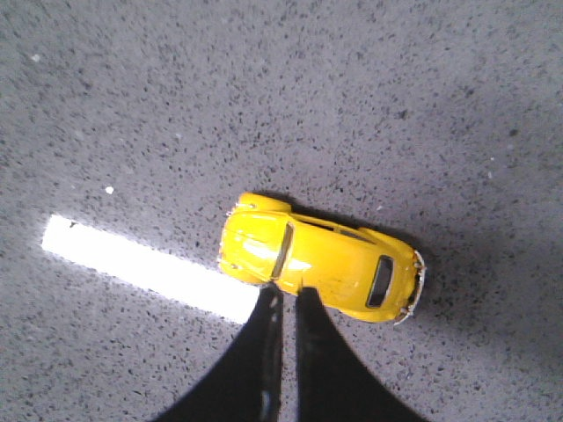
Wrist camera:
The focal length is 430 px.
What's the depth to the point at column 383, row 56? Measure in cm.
Approx. 24.6 cm
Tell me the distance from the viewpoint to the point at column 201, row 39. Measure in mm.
Approx. 258 mm
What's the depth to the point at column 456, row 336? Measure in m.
Approx. 0.234 m
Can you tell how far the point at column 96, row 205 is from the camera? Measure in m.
Approx. 0.258 m
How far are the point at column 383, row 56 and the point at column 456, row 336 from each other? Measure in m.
Approx. 0.160 m
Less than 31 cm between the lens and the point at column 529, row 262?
Yes
